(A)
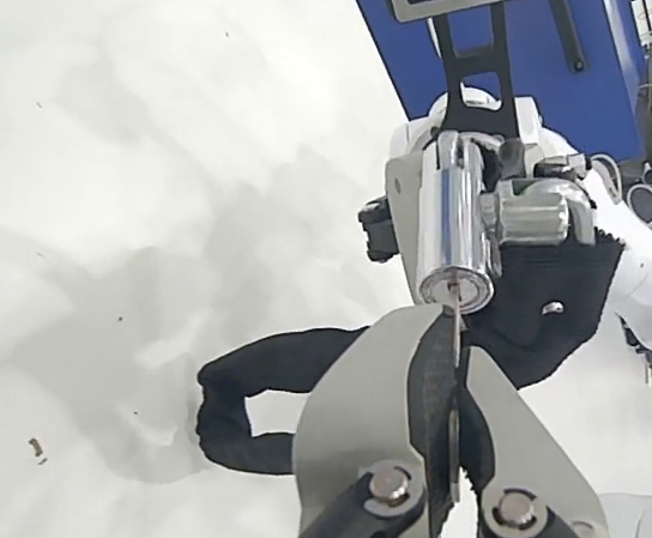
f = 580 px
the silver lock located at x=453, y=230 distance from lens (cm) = 14.9
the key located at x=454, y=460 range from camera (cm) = 11.2
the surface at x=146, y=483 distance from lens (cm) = 30.4
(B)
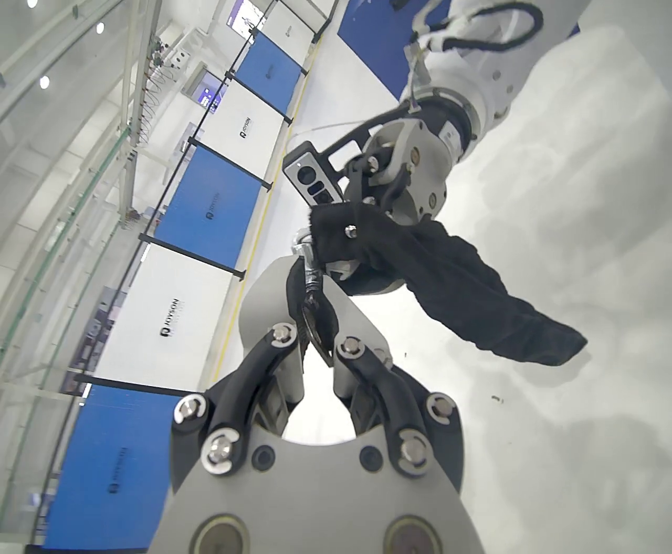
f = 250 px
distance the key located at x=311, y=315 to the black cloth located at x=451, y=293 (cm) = 7.2
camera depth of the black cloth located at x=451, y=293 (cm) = 12.6
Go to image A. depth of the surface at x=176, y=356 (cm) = 34.2
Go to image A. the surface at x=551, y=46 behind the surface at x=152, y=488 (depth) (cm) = 44.7
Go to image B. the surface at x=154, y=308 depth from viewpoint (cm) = 255.0
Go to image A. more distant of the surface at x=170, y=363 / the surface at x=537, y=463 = surface at x=170, y=363
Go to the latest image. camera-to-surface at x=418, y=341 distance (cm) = 35.6
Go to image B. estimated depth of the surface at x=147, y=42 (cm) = 400.0
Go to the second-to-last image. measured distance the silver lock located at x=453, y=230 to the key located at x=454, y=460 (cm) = 6.2
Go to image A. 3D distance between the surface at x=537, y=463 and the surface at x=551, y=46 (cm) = 78.3
